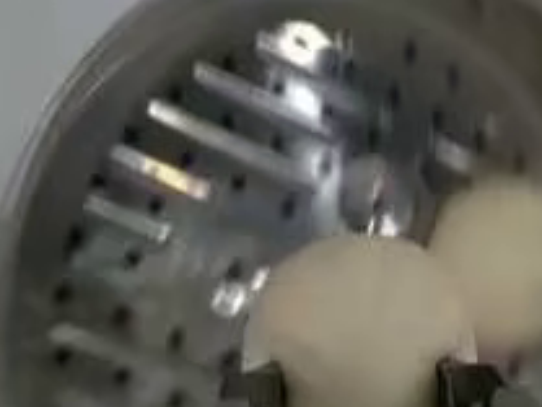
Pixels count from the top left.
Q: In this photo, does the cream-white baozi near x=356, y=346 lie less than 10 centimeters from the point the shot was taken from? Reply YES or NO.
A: NO
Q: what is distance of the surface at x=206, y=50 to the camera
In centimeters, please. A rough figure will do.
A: 36 centimeters
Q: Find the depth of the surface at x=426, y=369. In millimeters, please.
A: 227 millimeters
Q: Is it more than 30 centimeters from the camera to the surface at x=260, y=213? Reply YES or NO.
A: YES
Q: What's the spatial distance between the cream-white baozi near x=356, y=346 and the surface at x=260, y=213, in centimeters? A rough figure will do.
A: 15 centimeters
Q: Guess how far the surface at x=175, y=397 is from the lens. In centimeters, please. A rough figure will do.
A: 36 centimeters
